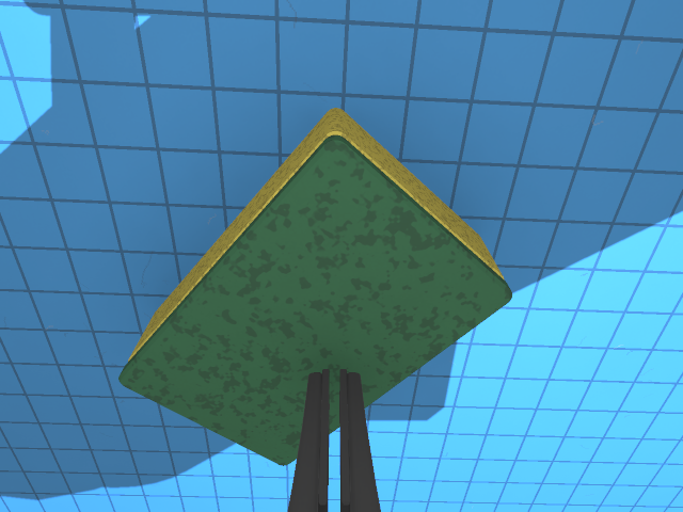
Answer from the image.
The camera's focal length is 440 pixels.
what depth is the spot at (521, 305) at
Somewhere near 163 millimetres.
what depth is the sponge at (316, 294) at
Somewhere near 119 millimetres.
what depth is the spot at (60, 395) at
Somewhere near 186 millimetres.
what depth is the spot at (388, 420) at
Somewhere near 196 millimetres.
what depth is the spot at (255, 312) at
Somewhere near 122 millimetres.
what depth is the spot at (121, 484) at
Somewhere near 219 millimetres.
